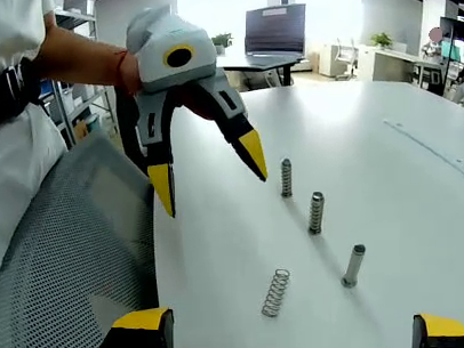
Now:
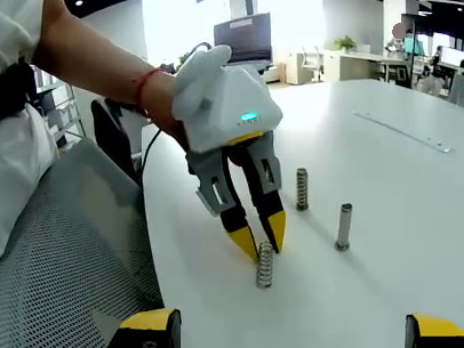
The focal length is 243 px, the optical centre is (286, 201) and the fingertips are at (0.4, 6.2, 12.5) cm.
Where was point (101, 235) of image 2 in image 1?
[108, 229]
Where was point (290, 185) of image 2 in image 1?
[304, 203]
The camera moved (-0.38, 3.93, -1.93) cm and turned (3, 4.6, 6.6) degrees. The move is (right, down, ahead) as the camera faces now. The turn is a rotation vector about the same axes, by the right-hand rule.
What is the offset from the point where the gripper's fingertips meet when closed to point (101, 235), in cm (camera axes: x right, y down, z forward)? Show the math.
In image 1: (108, 229)
Lens distortion: too large to triangulate
Depth by eye: about 24.0 cm
Right of the camera: about -23.6 cm
Down from the camera: about 4.4 cm
Offset = (right, down, depth) - fingertips = (-23.6, 4.4, 24.0) - (0.4, 6.2, 12.5) = (-24.0, -1.8, 11.5) cm
Between the fingers? no
